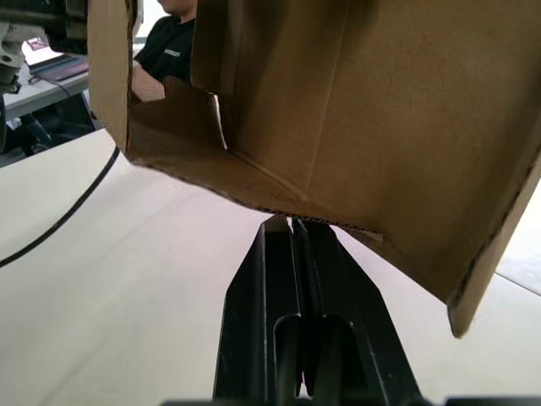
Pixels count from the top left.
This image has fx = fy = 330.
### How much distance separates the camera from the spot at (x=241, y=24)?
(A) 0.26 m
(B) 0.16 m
B

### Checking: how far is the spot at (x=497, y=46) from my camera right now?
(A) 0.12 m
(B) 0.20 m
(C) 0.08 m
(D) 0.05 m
C

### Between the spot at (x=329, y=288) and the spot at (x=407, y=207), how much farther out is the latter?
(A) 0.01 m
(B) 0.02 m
B

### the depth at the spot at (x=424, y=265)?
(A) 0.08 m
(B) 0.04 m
A

